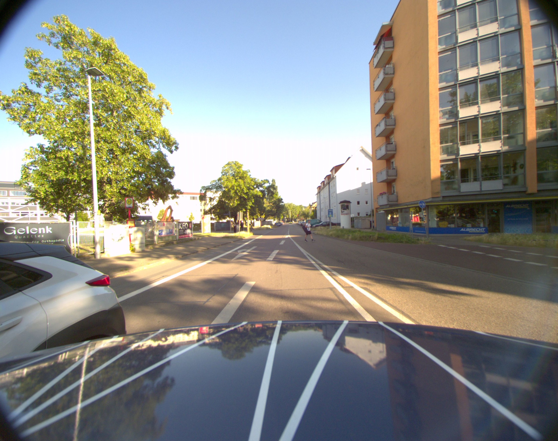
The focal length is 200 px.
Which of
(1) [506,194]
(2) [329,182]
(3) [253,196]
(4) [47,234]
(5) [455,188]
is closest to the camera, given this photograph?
(4) [47,234]

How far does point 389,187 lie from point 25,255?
1105 inches

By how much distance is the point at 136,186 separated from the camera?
11953 millimetres

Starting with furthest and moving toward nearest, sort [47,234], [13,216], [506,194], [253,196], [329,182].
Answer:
1. [13,216]
2. [329,182]
3. [253,196]
4. [506,194]
5. [47,234]

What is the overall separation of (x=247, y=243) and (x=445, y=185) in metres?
17.0

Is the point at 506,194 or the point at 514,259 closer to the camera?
the point at 514,259

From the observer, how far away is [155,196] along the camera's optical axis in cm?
1523

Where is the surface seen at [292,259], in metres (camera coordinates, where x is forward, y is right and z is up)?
(8.92, 0.55, -1.66)

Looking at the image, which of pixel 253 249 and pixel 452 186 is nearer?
pixel 253 249

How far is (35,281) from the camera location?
56.6 inches

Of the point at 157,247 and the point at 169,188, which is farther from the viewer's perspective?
the point at 169,188

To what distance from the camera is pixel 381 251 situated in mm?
10582

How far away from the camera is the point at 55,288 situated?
5.00 feet

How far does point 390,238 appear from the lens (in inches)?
564

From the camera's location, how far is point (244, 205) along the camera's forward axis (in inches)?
1087

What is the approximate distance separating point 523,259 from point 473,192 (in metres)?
8.46

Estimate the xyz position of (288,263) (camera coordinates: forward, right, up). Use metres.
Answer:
(8.02, 0.36, -1.67)

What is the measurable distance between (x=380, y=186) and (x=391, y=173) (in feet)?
13.7

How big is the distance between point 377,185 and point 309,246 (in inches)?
700

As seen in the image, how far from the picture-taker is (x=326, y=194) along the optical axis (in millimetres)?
61575

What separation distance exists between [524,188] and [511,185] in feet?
4.30

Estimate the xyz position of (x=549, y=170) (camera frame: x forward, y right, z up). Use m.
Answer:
(13.79, 18.95, 3.70)

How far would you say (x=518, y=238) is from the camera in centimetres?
1183
